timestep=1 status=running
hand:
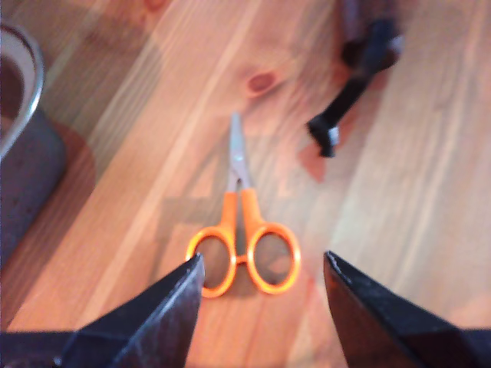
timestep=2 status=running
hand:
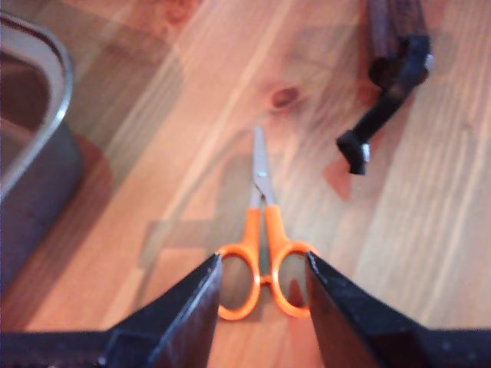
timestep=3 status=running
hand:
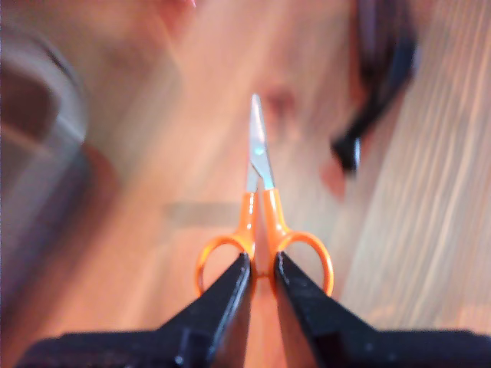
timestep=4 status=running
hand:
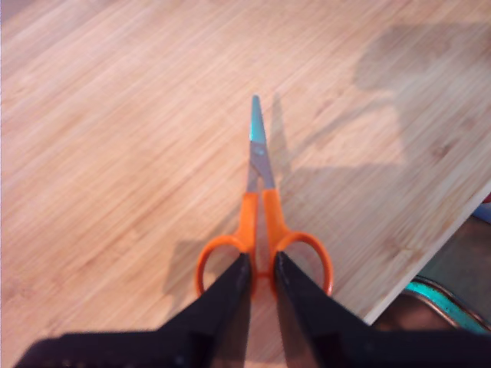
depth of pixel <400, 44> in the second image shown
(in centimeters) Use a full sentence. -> In camera coordinates, pixel <400, 44> in the second image shown has a depth of 16.8 centimetres.
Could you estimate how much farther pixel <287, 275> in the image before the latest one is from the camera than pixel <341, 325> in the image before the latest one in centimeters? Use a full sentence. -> The additional distance from the camera to pixel <287, 275> in the image before the latest one, beyond pixel <341, 325> in the image before the latest one, is 2.9 centimetres.
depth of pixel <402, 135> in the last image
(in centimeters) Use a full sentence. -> From where the picture was taken, pixel <402, 135> in the last image is about 17.8 centimetres away.
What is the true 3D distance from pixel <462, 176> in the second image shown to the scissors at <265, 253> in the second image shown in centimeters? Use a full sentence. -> The real-world distance between pixel <462, 176> in the second image shown and the scissors at <265, 253> in the second image shown is approximately 10.6 centimetres.
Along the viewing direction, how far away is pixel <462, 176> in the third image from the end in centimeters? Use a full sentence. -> Pixel <462, 176> in the third image from the end sits 17.5 centimetres from the camera.
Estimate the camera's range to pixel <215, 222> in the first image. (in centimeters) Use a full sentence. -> From where the picture was taken, pixel <215, 222> in the first image is about 17.6 centimetres away.
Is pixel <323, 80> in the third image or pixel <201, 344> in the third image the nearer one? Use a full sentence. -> Looking at pixel <323, 80> in the third image and pixel <201, 344> in the third image, the camera sits closer to pixel <201, 344> in the third image.
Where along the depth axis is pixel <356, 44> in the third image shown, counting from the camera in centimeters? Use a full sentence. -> The distance between the lens and pixel <356, 44> in the third image shown is 21.8 centimetres.
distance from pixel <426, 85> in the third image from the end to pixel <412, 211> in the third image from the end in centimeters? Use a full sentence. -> The vector from pixel <426, 85> in the third image from the end to pixel <412, 211> in the third image from the end has a length of 7.5 centimetres.
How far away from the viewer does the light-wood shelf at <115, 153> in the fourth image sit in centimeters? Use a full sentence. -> The camera sees the light-wood shelf at <115, 153> in the fourth image at a depth of 18.8 centimetres.
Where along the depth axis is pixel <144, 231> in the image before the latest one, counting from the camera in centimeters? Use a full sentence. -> The camera sees pixel <144, 231> in the image before the latest one at a depth of 18.8 centimetres.
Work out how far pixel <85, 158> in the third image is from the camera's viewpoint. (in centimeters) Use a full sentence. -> Pixel <85, 158> in the third image lies at roughly 20.5 centimetres from the camera.
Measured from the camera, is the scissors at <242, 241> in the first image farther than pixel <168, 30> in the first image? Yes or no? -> No
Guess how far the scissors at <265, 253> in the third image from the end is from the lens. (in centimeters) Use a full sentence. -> From the lens, the scissors at <265, 253> in the third image from the end is about 16.6 centimetres away.
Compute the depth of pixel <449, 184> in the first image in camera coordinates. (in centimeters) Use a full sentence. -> Pixel <449, 184> in the first image is at a depth of 17.4 centimetres.
